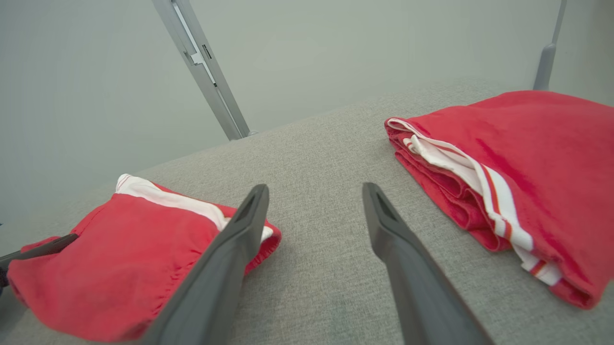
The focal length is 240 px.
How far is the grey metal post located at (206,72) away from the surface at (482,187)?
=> 67.1 centimetres
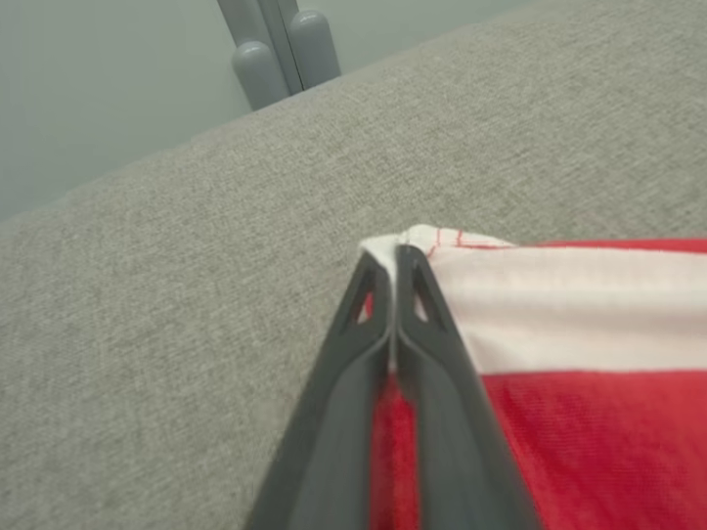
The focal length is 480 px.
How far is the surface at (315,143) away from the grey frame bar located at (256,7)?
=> 32.2 centimetres
